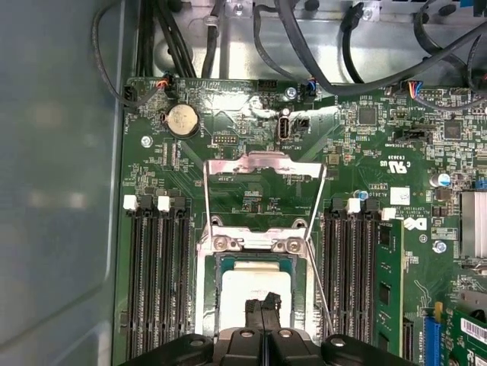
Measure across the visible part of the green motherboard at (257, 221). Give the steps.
Actual span ≈ 22.6 cm
Opposite edges: (119, 221), (467, 223)
Span in pixels = √((467 − 119)² + (223 − 221)²) = 348 px
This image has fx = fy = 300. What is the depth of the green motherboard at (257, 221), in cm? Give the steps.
Distance = focal length × actual span / span in pixels = 300 × 22.6 / 348 = 19.5 cm
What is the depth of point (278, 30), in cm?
21.8
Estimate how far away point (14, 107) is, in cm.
10.4
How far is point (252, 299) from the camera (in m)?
0.185
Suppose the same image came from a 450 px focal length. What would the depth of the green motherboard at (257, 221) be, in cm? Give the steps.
Distance = focal length × actual span / span in pixels = 450 × 22.6 / 348 = 29.2 cm
